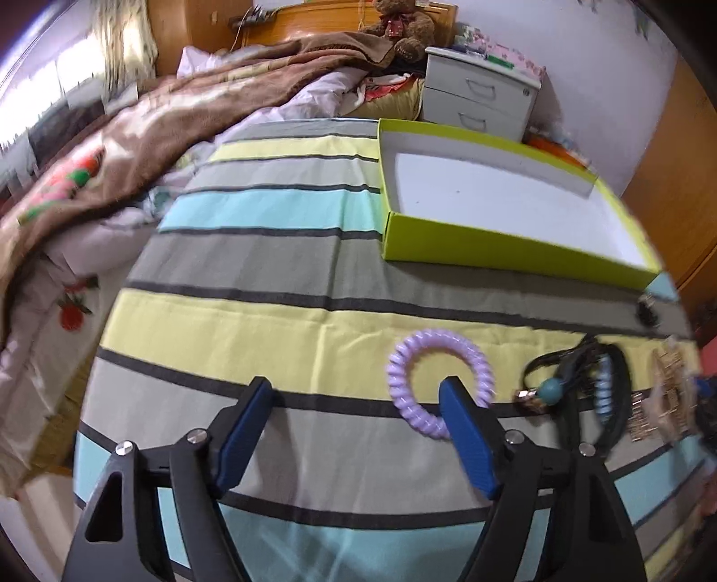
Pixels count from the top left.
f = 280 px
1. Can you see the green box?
yes
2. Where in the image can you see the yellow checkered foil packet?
yellow checkered foil packet not found
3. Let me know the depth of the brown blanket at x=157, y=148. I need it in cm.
approximately 34.4 cm
